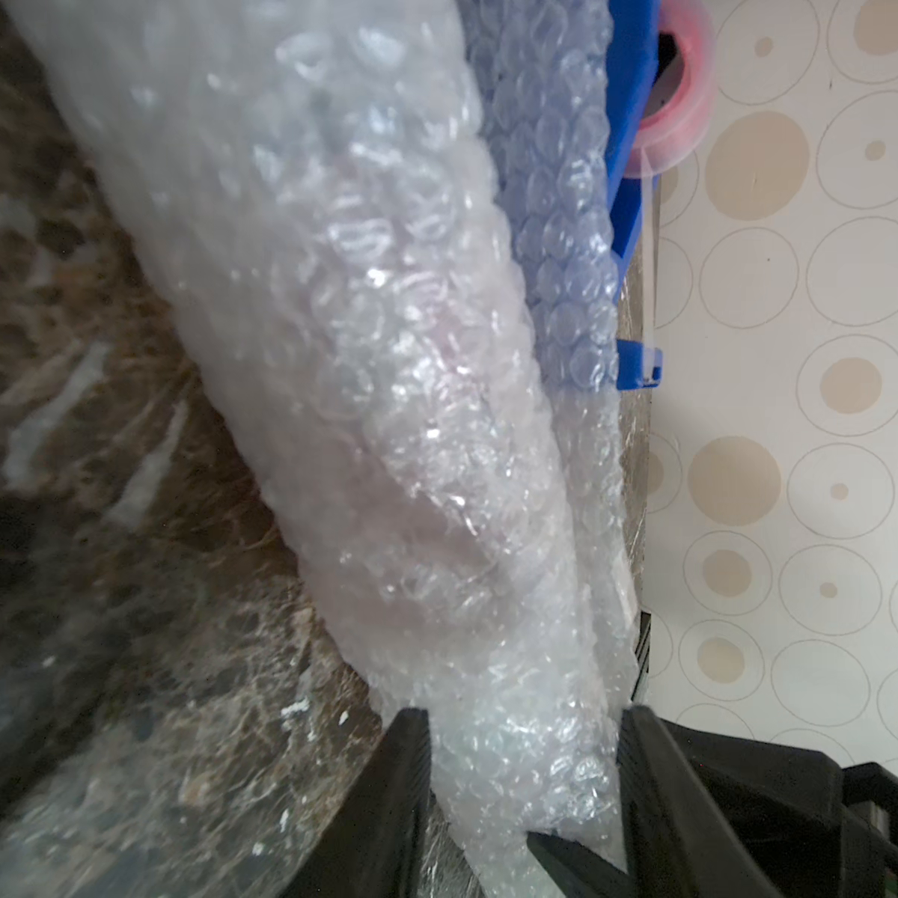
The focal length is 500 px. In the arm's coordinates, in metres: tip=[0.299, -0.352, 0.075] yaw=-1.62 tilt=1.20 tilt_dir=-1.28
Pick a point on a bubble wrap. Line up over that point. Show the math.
Bubble wrap: at (273, 126)
Going straight down, the gripper lands at: (277, 662)
Offset right in the image: about -0.026 m
Offset up in the image: about 0.093 m
Image right, in the arm's axes = (cos(yaw), sin(yaw)) = (cos(-1.62), sin(-1.62)) = (-0.049, -0.999)
Image up, in the arm's axes = (-sin(yaw), cos(yaw)) = (0.999, -0.049)
Move = offset right * image right + offset up * image up = -0.026 * (-0.049, -0.999) + 0.093 * (0.999, -0.049) = (0.094, 0.021) m
Goal = tip + move = (0.299, -0.352) + (0.094, 0.021) = (0.393, -0.331) m
Length of the move = sqrt(0.094^2 + 0.021^2) = 0.096 m
Lined up already (within 0.02 m)? 0.096 >= 0.02, so no
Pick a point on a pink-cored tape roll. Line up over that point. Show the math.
Pink-cored tape roll: at (672, 132)
Going straight down, the gripper lands at: (277, 662)
Offset right in the image: about 0.090 m
Offset up in the image: about 0.130 m
Image right, in the arm's axes = (cos(yaw), sin(yaw)) = (cos(-1.62), sin(-1.62)) = (-0.049, -0.999)
Image up, in the arm's axes = (-sin(yaw), cos(yaw)) = (0.999, -0.049)
Move = offset right * image right + offset up * image up = 0.090 * (-0.049, -0.999) + 0.130 * (0.999, -0.049) = (0.125, -0.096) m
Goal = tip + move = (0.299, -0.352) + (0.125, -0.096) = (0.424, -0.448) m
Length of the move = sqrt(0.125^2 + (-0.096)^2) = 0.158 m
Lined up already (within 0.02 m)? 0.158 >= 0.02, so no
